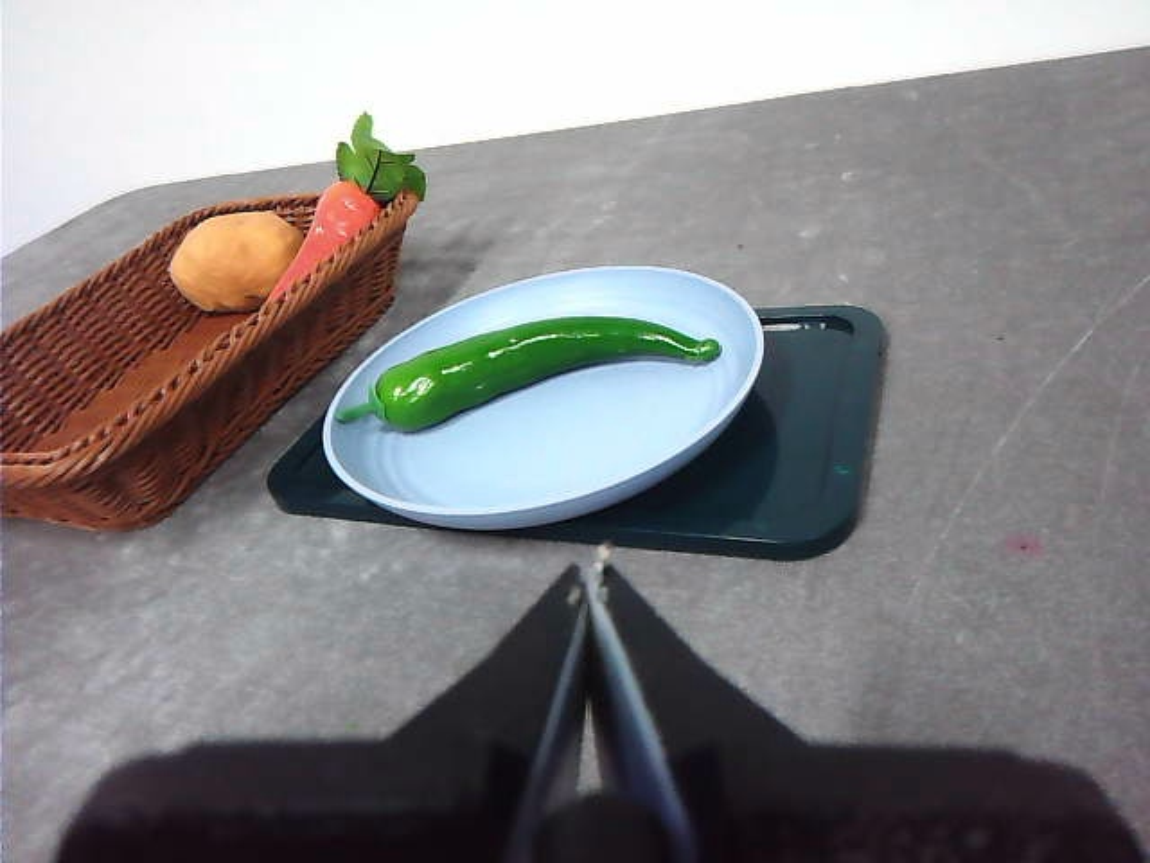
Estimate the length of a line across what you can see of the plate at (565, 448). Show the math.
Actual size ≈ 18.6 cm
Opposite edges: (332, 470), (760, 327)
Size in pixels = √((760 - 332)² + (470 - 327)²) = 451 px
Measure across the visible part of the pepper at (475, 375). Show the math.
Actual size ≈ 14.4 cm
Opposite edges: (369, 400), (673, 329)
Size in pixels = √((673 - 369)² + (400 - 329)²) = 312 px
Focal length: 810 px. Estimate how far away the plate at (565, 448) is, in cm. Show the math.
Depth = focal length · actual size / size in pixels = 810 · 18.6 / 451 = 33.4 cm
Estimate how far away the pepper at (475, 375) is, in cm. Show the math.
Depth = focal length · actual size / size in pixels = 810 · 14.4 / 312 = 37.4 cm
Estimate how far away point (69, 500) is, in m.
0.351
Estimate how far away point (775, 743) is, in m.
0.077
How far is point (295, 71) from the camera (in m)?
0.803
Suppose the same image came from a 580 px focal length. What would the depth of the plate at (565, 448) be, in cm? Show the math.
Depth = focal length · actual size / size in pixels = 580 · 18.6 / 451 = 23.9 cm
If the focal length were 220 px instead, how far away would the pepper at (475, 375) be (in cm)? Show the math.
Depth = focal length · actual size / size in pixels = 220 · 14.4 / 312 = 10.2 cm
